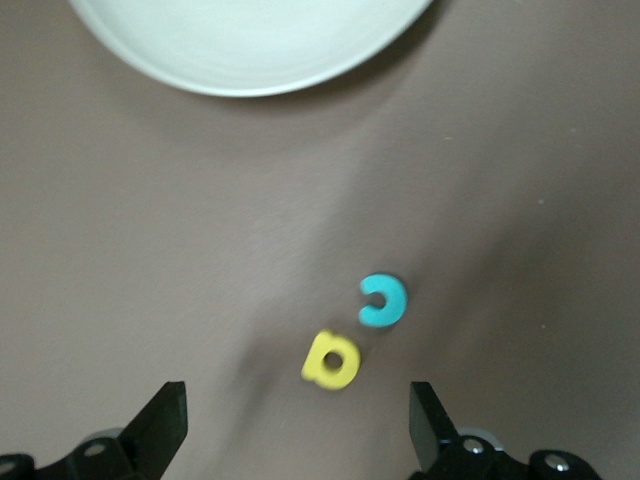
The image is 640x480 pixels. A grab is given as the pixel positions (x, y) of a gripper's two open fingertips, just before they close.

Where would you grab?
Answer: [[339, 296], [427, 299]]

